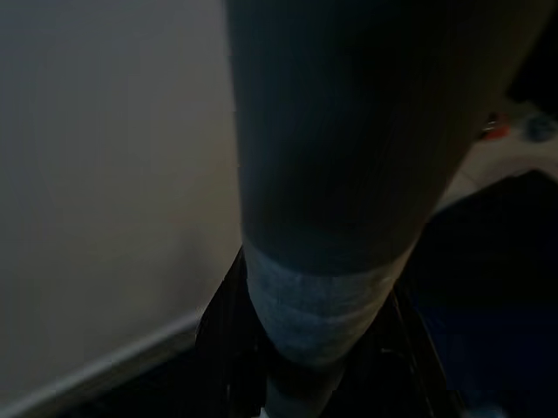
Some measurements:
Query: Find the real distance, not the image one, between the surface at (261,298) and the surface at (499,28). Give it in cm. Just the number.
Result: 5.0
Query: Could you estimate how far the surface at (472,70) is from the camera (cm)? Just the number.
Result: 4.0
Query: What depth does the camera see the surface at (262,272) at (cm)? Just the number.
Result: 5.8
Query: How far into the scene is the surface at (261,298), counting from the camera (cm)? Just the number.
Result: 6.2
Query: What's the depth to the surface at (499,28) (cm)? Just the number.
Result: 3.7
Query: Tell me the distance between the camera and the surface at (375,217). Give it in cm. Just the number.
Result: 5.0
Query: What is the depth value of the surface at (306,57) (cm)? Just the number.
Result: 4.1
